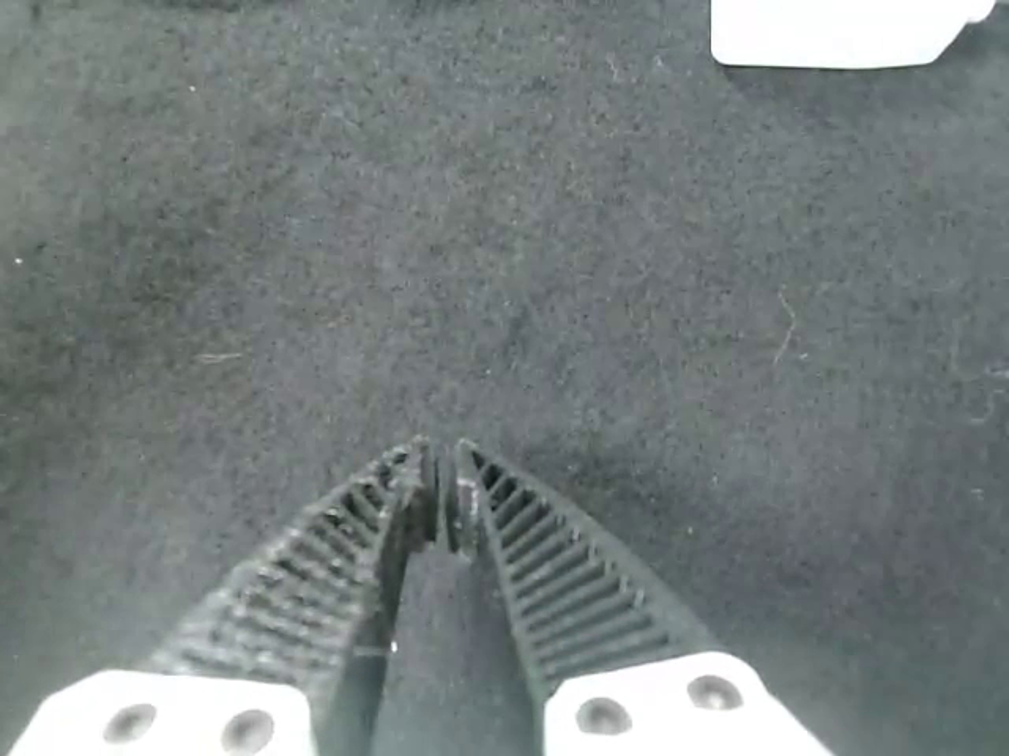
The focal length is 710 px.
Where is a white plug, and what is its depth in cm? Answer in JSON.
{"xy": [834, 32], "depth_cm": 14.6}
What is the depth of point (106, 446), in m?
0.14
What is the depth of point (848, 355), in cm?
14.0
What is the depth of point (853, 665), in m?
0.13
